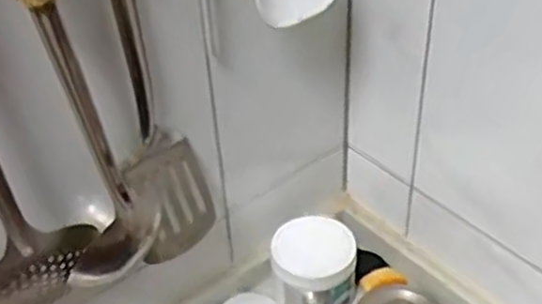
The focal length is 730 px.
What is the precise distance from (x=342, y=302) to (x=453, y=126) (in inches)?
7.78

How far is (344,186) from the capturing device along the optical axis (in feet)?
2.560

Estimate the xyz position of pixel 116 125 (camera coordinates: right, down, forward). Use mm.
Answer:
(-106, -18, 500)

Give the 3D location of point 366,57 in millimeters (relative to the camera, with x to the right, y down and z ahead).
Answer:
(85, -83, 655)

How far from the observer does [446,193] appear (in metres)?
0.662

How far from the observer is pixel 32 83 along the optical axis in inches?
18.91

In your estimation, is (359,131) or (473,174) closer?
(473,174)

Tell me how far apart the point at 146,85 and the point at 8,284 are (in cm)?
16.5

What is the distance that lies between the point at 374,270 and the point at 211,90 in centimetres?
26.8

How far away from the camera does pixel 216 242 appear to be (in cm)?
68.7

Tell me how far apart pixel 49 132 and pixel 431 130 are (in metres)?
0.320

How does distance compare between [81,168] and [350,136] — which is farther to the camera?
[350,136]

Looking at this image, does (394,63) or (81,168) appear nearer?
(81,168)

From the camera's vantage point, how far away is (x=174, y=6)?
0.511m

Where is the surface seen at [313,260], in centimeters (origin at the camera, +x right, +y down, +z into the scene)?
(3.9, 9.9, 66.2)

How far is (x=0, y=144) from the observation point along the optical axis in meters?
0.473

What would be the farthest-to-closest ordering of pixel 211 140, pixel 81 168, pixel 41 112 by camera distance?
pixel 211 140, pixel 81 168, pixel 41 112

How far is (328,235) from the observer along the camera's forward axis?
68.4cm

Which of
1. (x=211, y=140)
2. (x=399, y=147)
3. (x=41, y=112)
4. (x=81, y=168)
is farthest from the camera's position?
(x=399, y=147)

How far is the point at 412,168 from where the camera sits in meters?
0.666

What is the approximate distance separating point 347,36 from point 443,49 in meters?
0.102

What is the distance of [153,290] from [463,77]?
329mm

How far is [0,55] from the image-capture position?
1.466 ft
